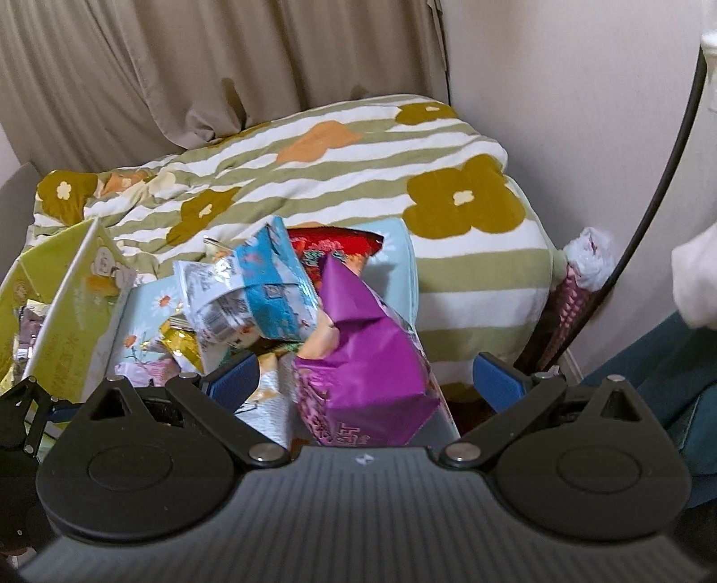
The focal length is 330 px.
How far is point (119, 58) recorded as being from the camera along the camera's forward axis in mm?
834

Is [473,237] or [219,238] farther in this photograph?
[219,238]

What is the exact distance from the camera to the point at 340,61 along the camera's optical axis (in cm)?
113.8

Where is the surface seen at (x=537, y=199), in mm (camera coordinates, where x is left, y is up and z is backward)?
(-516, 230, -870)

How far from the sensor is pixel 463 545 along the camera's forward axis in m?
0.034

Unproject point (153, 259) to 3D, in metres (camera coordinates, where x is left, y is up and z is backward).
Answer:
(0.533, 0.046, -0.737)

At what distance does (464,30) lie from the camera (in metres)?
0.900

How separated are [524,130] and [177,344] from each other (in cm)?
97.3

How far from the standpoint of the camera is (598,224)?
62.9cm

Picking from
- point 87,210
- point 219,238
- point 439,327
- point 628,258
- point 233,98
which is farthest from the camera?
point 233,98

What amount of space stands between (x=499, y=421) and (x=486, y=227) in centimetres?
59.1

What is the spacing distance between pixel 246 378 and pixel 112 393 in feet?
0.171

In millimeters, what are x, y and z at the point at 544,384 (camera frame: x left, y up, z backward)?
(-50, -30, -79)

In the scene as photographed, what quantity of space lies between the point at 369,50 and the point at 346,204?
2.686 feet

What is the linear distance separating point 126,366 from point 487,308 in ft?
1.779

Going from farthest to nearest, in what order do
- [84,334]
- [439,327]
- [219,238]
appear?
[219,238] → [439,327] → [84,334]

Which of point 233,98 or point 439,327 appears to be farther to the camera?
point 233,98

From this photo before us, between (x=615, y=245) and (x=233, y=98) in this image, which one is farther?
(x=233, y=98)

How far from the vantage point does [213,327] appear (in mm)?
225

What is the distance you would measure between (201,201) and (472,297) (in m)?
0.777

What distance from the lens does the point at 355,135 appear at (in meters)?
0.935

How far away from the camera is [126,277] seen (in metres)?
0.401

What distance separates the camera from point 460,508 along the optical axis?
0.042 metres
